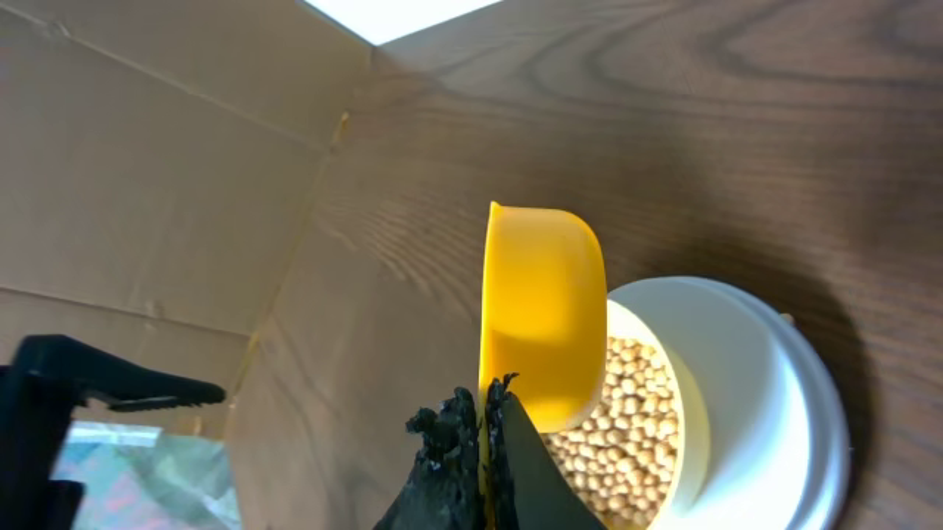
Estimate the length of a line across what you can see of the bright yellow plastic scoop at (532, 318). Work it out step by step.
True span ~ 3.2 cm
Edge pixels: (483, 316), (606, 322)
Apparent span = sqrt((606 - 483)**2 + (322 - 316)**2) = 123 px
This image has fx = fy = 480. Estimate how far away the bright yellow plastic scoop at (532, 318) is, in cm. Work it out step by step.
Depth = focal length * true span / apparent span = 480 * 3.2 / 123 = 12.5 cm
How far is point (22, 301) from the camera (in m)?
0.728
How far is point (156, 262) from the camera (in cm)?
80.7
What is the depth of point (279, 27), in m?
0.820
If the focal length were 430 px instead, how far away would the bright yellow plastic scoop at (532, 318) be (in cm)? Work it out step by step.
Depth = focal length * true span / apparent span = 430 * 3.2 / 123 = 11.2 cm
